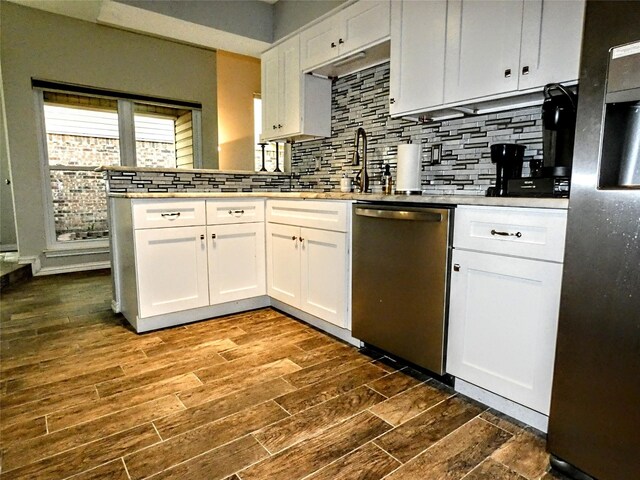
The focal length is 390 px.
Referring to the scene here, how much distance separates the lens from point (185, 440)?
1443 mm

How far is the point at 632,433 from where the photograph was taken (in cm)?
108

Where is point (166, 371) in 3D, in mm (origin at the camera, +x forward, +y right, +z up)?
(1987, -791, -678)

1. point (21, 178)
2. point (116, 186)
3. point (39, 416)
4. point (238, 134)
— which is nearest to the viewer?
point (39, 416)

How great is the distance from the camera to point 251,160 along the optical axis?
555 cm

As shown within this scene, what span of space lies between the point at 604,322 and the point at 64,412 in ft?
6.64

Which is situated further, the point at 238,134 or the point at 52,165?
the point at 238,134

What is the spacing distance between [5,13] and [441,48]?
4.31 m

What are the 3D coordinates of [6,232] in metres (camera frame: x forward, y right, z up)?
(5.02, -4.08, 0.10)

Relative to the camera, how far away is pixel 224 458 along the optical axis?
135 centimetres

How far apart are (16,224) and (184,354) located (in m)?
3.15

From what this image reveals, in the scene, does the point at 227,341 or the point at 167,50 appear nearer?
the point at 227,341

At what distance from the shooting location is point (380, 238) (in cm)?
200

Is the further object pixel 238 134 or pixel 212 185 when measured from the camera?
pixel 238 134

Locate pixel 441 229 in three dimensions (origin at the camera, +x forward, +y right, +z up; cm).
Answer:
(170, 53, 5)

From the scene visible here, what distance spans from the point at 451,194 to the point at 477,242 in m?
0.74

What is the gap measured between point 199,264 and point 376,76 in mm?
1785

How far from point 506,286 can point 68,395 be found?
1.96 meters

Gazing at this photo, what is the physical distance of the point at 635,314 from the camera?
1.06 m

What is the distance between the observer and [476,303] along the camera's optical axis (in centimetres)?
162

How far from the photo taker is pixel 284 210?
271cm

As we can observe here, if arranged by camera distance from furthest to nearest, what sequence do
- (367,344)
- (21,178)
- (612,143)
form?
(21,178), (367,344), (612,143)

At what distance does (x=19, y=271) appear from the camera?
381 centimetres
